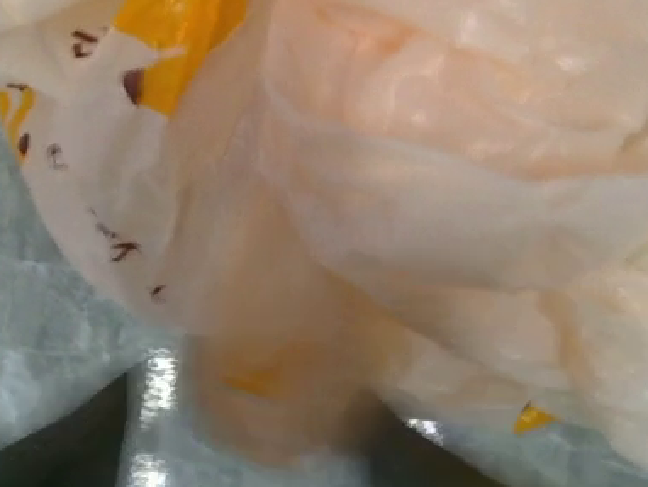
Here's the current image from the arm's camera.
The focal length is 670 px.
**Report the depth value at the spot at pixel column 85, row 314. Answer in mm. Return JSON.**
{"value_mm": 243}

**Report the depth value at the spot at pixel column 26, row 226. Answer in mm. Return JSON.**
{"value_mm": 244}

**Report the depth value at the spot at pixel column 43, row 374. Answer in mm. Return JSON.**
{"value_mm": 239}

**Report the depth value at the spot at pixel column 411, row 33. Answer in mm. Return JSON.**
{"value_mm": 115}

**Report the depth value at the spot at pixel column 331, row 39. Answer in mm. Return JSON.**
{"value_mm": 118}

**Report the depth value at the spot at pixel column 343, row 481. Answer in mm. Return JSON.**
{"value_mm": 245}

